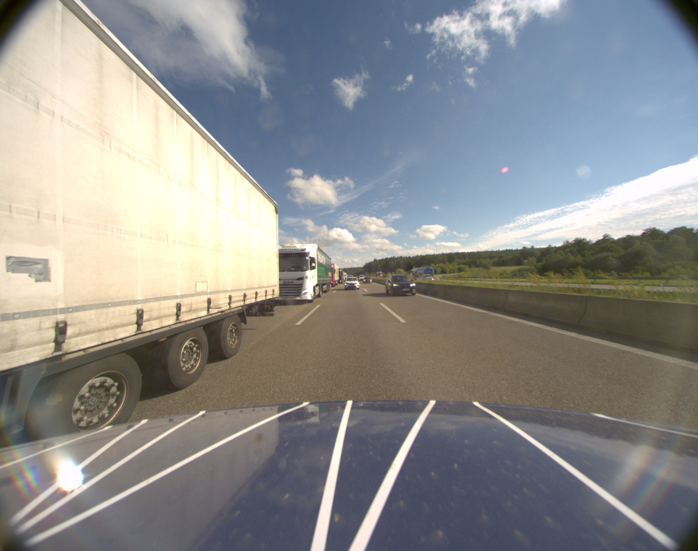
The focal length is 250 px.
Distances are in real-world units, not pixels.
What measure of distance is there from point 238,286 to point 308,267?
9573mm

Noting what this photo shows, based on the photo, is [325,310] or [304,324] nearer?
[304,324]

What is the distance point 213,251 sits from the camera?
419 cm

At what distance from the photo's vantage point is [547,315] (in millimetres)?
8183

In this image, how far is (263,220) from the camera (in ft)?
21.9

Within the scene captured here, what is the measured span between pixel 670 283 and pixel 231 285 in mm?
33544

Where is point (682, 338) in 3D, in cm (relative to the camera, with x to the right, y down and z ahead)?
(651, 119, 480)

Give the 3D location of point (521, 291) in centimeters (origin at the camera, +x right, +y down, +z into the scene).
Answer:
(686, 54, 981)

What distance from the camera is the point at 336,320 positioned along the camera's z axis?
9432mm

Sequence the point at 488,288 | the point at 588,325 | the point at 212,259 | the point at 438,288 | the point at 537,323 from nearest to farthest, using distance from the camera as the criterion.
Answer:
the point at 212,259 → the point at 588,325 → the point at 537,323 → the point at 488,288 → the point at 438,288

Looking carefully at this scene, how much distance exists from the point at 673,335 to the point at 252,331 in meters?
10.3

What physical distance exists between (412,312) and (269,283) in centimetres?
657

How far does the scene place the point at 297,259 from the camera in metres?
15.9

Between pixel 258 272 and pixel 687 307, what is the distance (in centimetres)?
993

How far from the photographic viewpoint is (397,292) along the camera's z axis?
19306mm

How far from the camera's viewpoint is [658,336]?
5.22 meters

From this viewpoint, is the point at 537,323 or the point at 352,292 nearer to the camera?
the point at 537,323

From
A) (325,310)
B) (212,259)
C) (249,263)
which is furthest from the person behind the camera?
(325,310)

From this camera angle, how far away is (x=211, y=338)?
4.06 meters

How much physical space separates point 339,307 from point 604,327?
1025cm

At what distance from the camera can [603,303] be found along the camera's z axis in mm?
6480

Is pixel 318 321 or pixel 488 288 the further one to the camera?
pixel 488 288

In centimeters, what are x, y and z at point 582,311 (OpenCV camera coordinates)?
(663, 94, 699)
